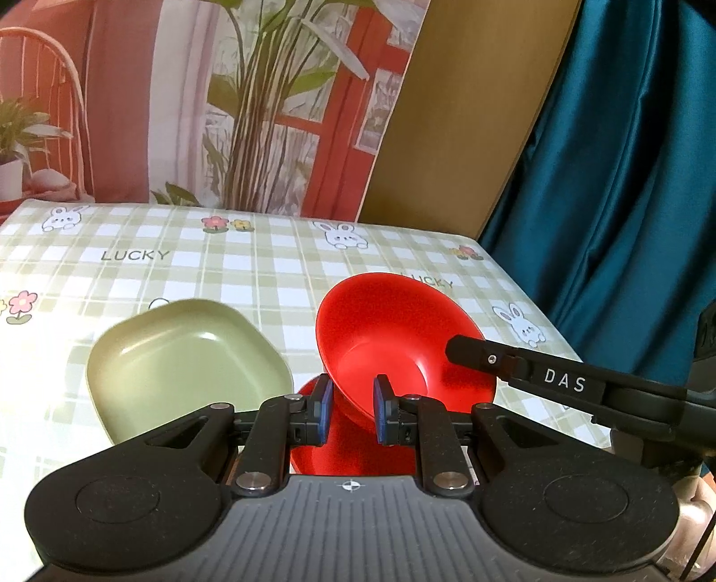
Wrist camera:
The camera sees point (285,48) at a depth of 37.0 cm.
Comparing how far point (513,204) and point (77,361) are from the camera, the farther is point (513,204).
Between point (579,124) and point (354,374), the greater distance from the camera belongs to point (579,124).
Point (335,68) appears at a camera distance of 41.7 cm.
